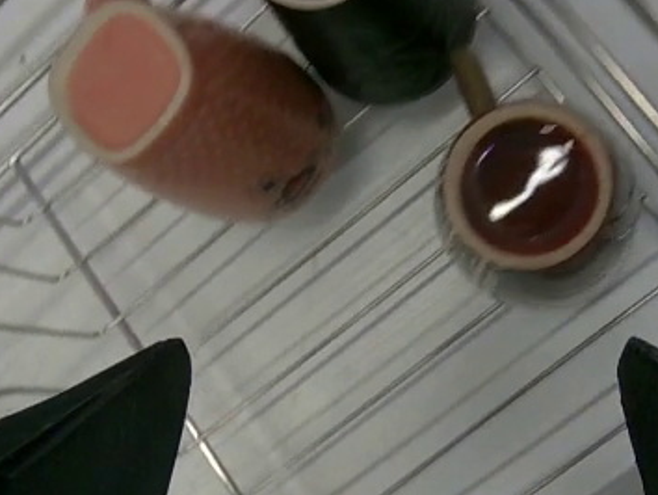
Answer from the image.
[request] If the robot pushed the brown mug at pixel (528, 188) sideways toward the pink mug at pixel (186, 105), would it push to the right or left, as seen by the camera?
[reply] left
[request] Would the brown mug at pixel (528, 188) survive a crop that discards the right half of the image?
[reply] no
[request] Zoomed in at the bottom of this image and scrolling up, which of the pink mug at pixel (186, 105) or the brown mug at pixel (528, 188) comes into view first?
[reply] the brown mug
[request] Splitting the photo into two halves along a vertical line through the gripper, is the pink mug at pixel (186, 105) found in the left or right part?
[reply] left
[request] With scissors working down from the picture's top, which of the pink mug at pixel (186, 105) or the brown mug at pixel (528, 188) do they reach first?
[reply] the pink mug
